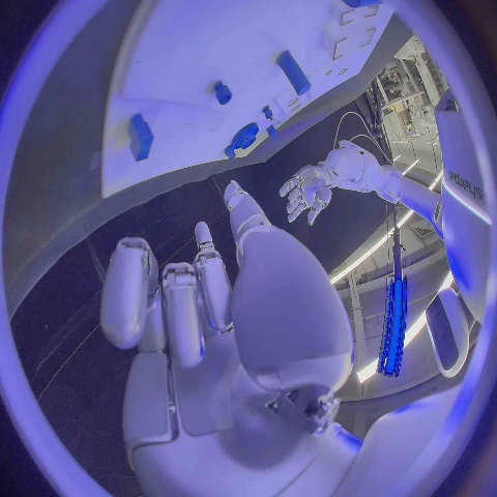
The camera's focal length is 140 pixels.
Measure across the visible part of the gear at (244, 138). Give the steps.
Real size ≈ 7.8 cm
Edge pixels: (227, 156), (257, 126)
Apparent size = √((257 − 227)² + (156 − 126)²) = 42 px
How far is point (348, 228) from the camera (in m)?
1.117
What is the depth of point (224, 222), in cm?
100.7
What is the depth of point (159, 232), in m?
0.657
